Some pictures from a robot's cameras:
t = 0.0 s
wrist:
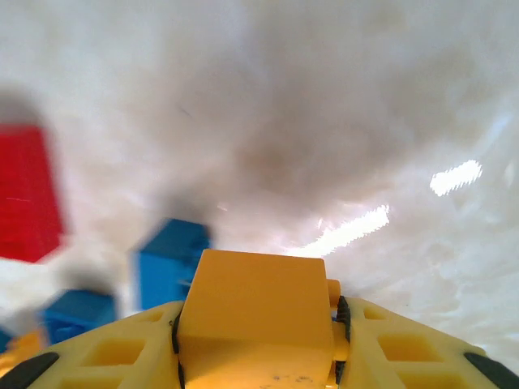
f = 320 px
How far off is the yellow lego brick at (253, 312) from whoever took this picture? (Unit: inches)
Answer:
3.2
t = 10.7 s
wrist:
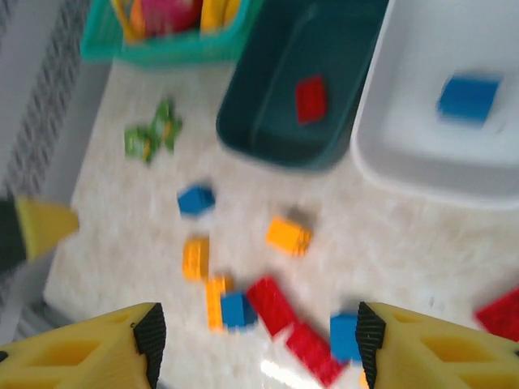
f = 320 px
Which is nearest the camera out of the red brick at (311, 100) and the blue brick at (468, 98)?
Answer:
blue brick
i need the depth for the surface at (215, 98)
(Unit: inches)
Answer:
19.7
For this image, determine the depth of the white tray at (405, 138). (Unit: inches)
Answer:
13.4
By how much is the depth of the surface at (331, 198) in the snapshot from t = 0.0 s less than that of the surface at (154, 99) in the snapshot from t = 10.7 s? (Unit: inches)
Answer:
17.4
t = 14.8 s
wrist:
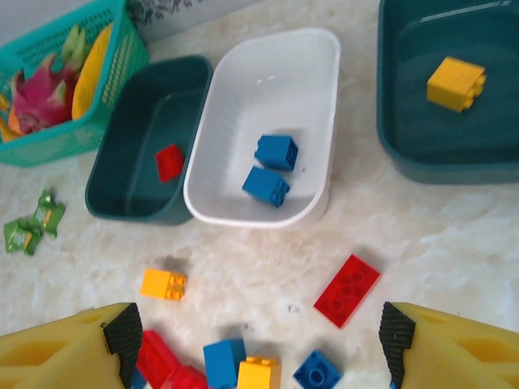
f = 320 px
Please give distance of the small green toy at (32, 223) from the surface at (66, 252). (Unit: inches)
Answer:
4.2
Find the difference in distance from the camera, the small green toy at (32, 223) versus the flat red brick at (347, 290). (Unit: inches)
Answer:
9.8
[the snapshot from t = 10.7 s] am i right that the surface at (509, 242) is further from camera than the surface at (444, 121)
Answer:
No.
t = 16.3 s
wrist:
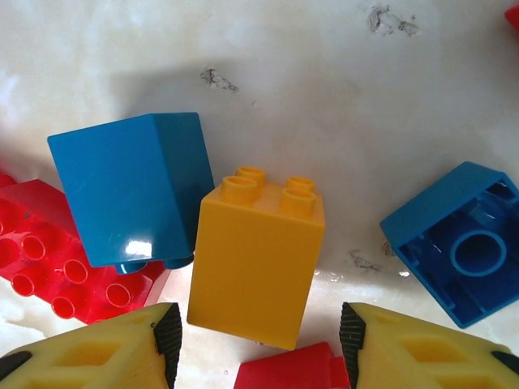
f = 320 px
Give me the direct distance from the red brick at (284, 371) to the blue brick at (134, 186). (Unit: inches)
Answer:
3.4
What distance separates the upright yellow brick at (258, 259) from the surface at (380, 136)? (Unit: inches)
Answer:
2.1
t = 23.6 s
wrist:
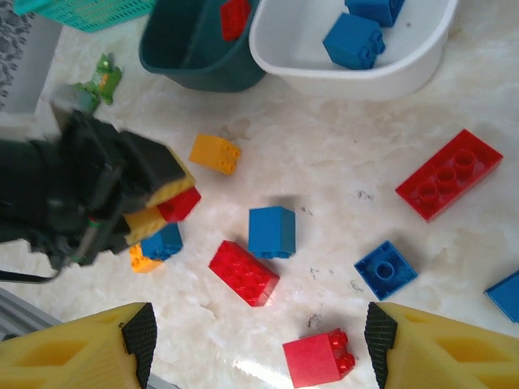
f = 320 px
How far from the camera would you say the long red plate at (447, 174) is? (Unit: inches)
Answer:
8.8
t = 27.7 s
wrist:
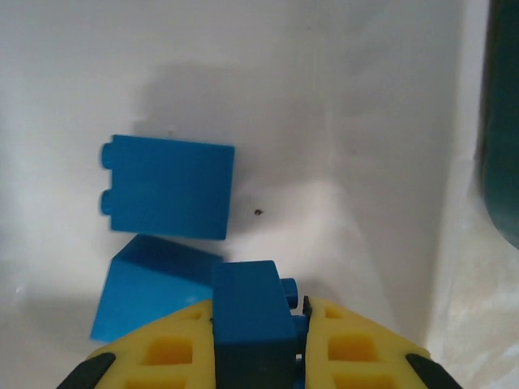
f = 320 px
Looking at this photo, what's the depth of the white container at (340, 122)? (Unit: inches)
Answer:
5.2
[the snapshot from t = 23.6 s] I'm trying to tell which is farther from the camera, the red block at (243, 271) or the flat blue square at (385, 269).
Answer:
red block
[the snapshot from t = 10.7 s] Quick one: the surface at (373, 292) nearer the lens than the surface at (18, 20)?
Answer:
Yes.
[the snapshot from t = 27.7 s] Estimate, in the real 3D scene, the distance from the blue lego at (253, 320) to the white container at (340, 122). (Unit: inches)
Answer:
3.6
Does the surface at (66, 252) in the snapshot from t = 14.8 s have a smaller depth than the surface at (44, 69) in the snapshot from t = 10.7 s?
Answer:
Yes.
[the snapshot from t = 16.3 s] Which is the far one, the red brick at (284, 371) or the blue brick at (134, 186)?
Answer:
red brick
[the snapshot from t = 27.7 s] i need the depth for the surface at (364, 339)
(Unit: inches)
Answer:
2.7
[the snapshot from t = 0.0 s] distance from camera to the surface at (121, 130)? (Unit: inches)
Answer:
5.6
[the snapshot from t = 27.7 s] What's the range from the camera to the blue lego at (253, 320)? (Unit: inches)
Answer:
2.9
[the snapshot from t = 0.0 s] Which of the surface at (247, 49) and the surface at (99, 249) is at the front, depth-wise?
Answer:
surface at (247, 49)
